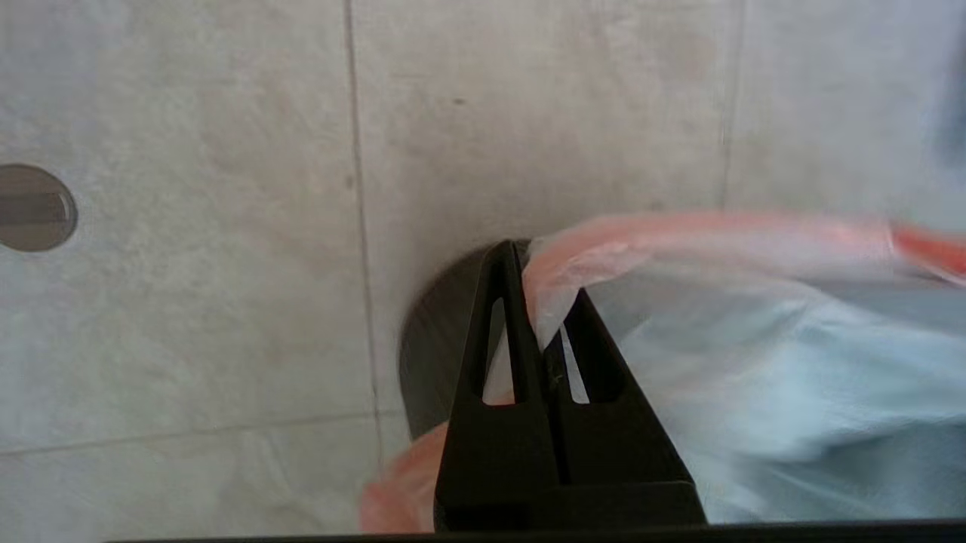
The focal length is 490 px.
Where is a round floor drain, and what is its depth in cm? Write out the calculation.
Pixel: (35, 207)
Edges: (39, 167), (39, 252)
Size in pixels = 252 - 167 = 85 px
True size ~ 5.9 cm
Distance = focal length * true size / size in pixels = 490 * 5.9 / 85 = 34.0 cm
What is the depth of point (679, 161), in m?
0.409
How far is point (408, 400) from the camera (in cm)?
41.8
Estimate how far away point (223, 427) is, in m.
0.398
